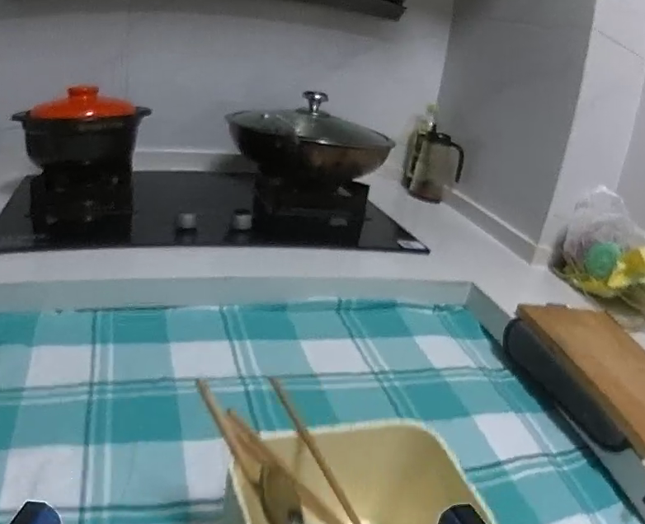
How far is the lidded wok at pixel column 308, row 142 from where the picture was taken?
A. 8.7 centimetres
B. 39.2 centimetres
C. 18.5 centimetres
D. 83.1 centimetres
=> D.
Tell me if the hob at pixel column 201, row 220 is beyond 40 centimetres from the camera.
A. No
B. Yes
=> B.
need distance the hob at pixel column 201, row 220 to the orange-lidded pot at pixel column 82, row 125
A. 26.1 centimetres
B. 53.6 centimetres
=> A.
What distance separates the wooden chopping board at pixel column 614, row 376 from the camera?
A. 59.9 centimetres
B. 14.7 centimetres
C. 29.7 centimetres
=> A.
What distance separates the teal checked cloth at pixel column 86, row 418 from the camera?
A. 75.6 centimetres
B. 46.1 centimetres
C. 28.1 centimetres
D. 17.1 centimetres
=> B.
